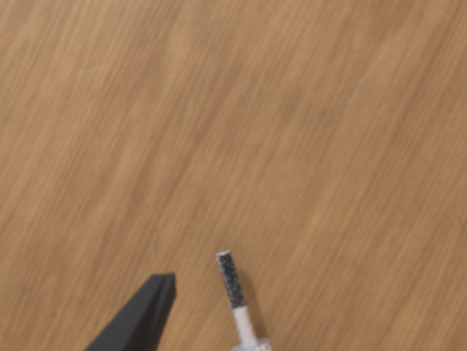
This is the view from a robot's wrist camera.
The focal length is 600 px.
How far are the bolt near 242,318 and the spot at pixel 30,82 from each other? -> 14.9 centimetres.
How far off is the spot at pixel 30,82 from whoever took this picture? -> 29.5 centimetres.
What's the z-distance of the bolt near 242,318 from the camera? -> 27.0 centimetres.
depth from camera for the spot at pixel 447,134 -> 28.1 centimetres.
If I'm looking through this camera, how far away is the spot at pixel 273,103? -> 28.7 centimetres.
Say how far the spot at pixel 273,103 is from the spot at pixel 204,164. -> 4.4 centimetres.
